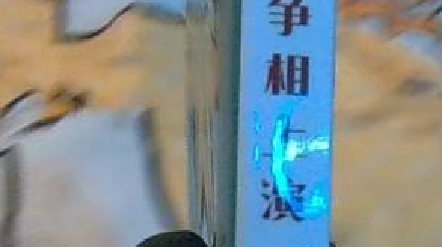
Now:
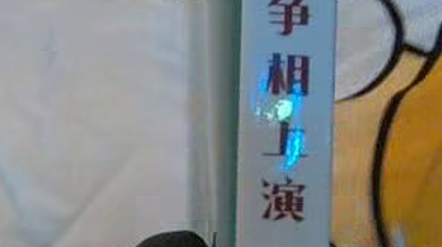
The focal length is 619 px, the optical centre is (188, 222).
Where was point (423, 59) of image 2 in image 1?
out of view
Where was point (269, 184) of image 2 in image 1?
moved
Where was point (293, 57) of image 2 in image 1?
moved
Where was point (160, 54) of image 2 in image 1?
out of view
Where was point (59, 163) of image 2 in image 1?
out of view
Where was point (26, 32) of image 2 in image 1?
out of view
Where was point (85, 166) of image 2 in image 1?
out of view
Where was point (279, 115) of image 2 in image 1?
moved
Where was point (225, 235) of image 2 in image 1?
on the gripper
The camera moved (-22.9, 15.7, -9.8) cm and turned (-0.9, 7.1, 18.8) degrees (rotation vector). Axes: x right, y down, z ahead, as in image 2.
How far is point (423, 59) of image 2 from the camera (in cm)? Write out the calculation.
Same point in image 1: out of view, so can't triangulate
Estimated depth: about 34.9 cm
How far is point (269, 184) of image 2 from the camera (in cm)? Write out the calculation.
Same point in image 1: it moved, so can't triangulate
Estimated depth: about 6.1 cm
